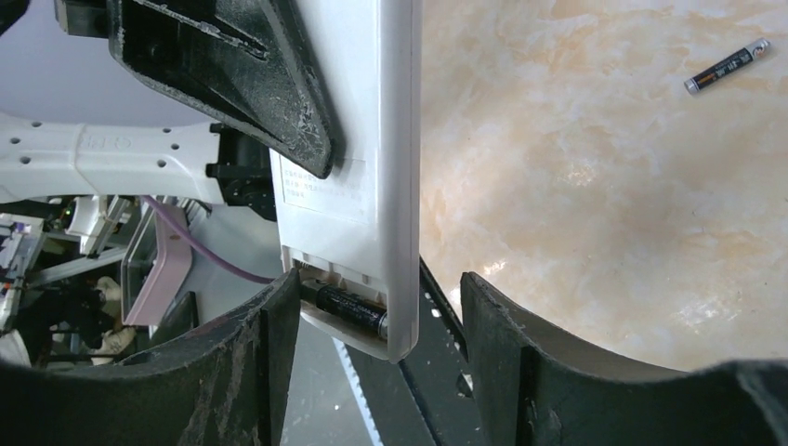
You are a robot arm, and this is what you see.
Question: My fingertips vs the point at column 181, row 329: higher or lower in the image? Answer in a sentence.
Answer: In the image, the fingertips appear higher than the point at column 181, row 329.

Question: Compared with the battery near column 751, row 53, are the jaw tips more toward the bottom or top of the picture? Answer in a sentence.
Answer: The jaw tips are closer to the bottom edge than the battery near column 751, row 53.

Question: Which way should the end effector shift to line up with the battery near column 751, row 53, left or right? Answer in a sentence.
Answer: To bring the tool in line with the battery near column 751, row 53, nudge it right.

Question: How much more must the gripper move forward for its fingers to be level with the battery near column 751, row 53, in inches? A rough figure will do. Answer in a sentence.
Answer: The axial distance from the jaws to the battery near column 751, row 53 is 6 inches.

